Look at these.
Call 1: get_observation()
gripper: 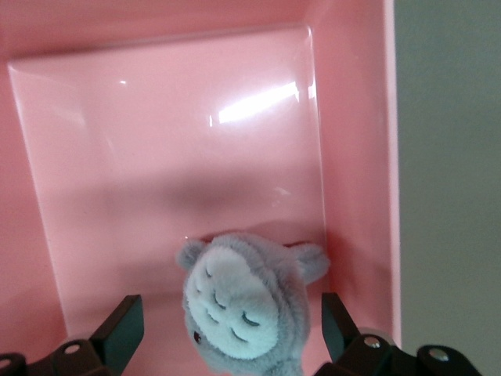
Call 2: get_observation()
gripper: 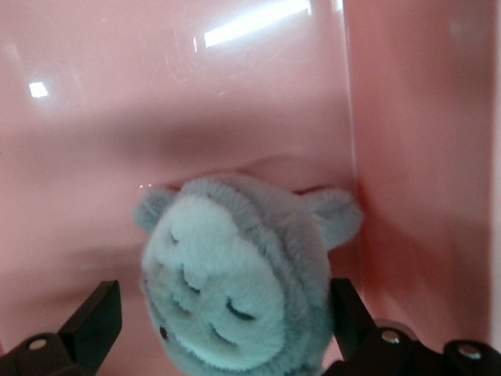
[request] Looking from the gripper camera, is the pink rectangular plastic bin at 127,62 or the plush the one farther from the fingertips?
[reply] The pink rectangular plastic bin.
